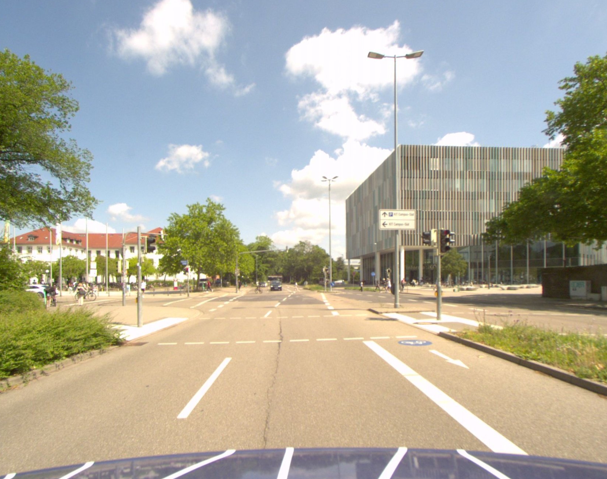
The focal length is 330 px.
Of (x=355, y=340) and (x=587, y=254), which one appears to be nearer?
(x=355, y=340)

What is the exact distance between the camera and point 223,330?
11191mm

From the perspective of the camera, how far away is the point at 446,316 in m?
13.4

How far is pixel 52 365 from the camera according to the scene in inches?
234

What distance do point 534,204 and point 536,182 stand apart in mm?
4168

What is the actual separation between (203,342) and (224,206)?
129 ft

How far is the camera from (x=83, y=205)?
77.9 feet

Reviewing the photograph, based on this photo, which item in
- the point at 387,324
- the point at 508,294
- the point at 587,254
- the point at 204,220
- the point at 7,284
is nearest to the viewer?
the point at 387,324

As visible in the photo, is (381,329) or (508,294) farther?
(508,294)

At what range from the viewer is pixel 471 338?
7930 millimetres

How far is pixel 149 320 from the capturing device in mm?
13782

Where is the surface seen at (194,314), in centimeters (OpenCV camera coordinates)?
(-565, 393, 1662)

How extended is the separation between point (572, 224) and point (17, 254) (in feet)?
113

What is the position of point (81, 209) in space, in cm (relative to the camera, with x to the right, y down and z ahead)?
(-1544, -198, 2296)

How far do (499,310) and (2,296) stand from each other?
2224 centimetres

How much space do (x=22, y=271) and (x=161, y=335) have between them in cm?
1012

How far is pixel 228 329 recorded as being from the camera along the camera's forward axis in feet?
37.6

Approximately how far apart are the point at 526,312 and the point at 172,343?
53.0 ft

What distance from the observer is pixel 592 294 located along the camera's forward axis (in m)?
22.7

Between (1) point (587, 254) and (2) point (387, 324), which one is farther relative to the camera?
(1) point (587, 254)

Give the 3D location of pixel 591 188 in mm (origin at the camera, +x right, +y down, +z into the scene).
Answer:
(14556, -2462, 18032)

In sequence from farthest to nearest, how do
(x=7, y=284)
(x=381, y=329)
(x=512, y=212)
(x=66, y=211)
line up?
(x=66, y=211)
(x=512, y=212)
(x=7, y=284)
(x=381, y=329)

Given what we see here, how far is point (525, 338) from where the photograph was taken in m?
7.31
